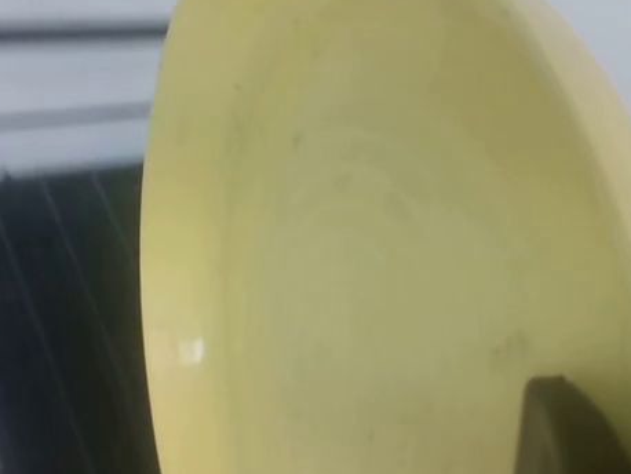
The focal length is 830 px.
Prompt: Which would the camera see as farther away: the point at column 8, row 193 or the point at column 360, row 199?
Response: point at column 8, row 193

Prompt: distance camera the point at column 196, row 447
Use mm.
Response: 249

Prompt: Going by depth from the camera, is the point at column 70, row 135 the nearer one relative to the point at column 558, row 390? Yes or no?
Response: No

